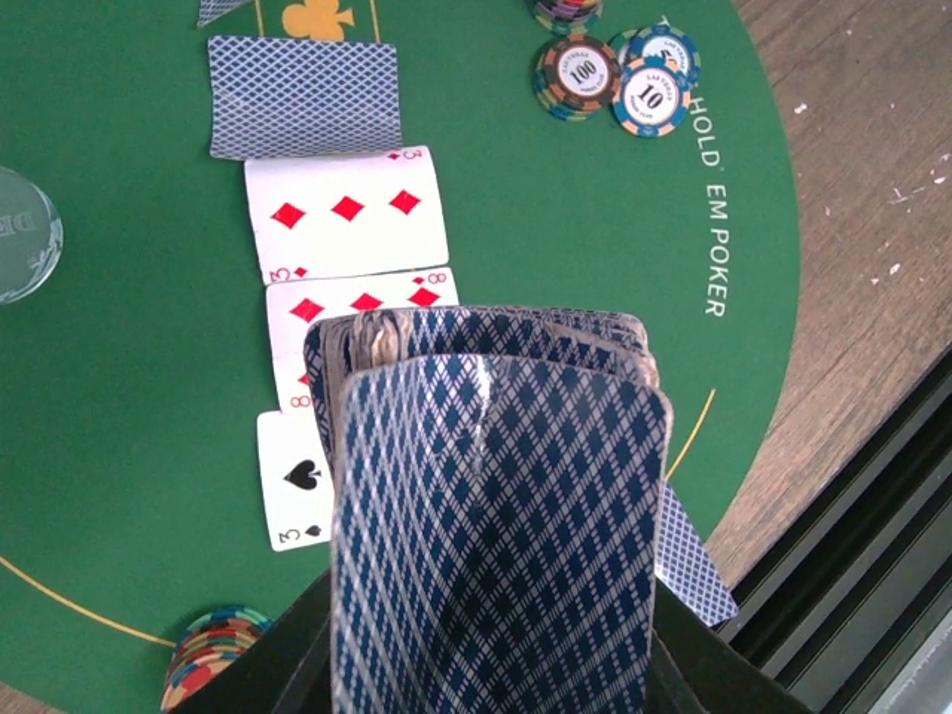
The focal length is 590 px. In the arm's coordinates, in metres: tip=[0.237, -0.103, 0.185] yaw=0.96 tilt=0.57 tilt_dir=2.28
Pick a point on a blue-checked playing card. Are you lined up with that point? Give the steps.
Blue-checked playing card: pixel (500, 491)
Spot straight below the gripper: (485, 574)
Offset right in the image ≈ -0.002 m
Offset up in the image ≈ 0.017 m
Image right, in the arm's axes = (cos(yaw), sin(yaw)) = (cos(0.96), sin(0.96)) = (0.574, 0.819)
Image up, in the arm's axes = (-sin(yaw), cos(yaw)) = (-0.819, 0.574)
Move = offset right × image right + offset up × image up = -0.002 × (0.574, 0.819) + 0.017 × (-0.819, 0.574) = (-0.015, 0.008) m
Goal = tip + move = (0.237, -0.103) + (-0.015, 0.008) = (0.222, -0.095) m
Distance to move = √((-0.015)² + 0.008²) = 0.017 m
Lined up (within 0.02 m)? 0.017 < 0.02, so yes
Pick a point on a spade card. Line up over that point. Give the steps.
Spade card: pixel (295, 475)
Spot straight below the gripper: (485, 574)
Offset right in the image ≈ -0.057 m
Offset up in the image ≈ 0.005 m
Image right, in the arm's axes = (cos(yaw), sin(yaw)) = (cos(0.96), sin(0.96)) = (0.574, 0.819)
Image up, in the arm's axes = (-sin(yaw), cos(yaw)) = (-0.819, 0.574)
Move = offset right × image right + offset up × image up = -0.057 × (0.574, 0.819) + 0.005 × (-0.819, 0.574) = (-0.037, -0.044) m
Goal = tip + move = (0.237, -0.103) + (-0.037, -0.044) = (0.200, -0.147) m
Distance to move = √((-0.037)² + (-0.044)²) = 0.057 m
Lined up before the move (within 0.02 m)? 0.057 ≥ 0.02, so no
